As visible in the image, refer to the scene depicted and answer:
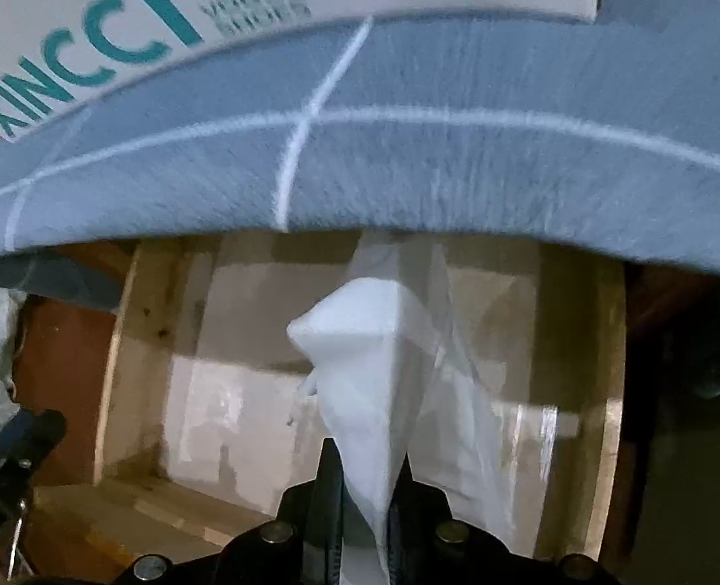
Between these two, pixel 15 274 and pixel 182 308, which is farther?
pixel 182 308

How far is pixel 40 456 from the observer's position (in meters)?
0.16

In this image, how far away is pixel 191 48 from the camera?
119 millimetres

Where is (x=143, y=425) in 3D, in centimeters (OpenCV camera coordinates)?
(-18.7, 10.9, 30.7)

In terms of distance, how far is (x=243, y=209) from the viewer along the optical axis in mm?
84

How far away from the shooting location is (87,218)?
0.10 m

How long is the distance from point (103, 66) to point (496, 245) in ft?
0.89

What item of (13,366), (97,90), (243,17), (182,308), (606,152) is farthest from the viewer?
(13,366)

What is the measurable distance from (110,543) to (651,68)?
1.025ft

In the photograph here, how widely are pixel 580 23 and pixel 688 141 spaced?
1.94 inches

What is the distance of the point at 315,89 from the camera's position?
0.294ft

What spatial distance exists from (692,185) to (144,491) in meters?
0.35

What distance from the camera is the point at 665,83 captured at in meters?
0.07

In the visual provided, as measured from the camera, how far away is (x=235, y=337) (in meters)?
0.33

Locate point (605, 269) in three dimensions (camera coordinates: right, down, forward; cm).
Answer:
(14.2, -1.7, 21.1)

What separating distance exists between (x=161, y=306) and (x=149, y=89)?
247mm

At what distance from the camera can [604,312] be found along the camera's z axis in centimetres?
20.6

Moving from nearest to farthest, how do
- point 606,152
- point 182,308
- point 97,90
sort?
point 606,152, point 97,90, point 182,308

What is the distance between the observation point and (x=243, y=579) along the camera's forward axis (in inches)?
2.22

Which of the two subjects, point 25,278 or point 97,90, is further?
point 25,278

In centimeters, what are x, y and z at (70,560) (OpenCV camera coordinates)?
(-15.2, 13.1, 14.0)

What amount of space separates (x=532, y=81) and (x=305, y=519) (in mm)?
107

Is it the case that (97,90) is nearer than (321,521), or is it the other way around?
(321,521)
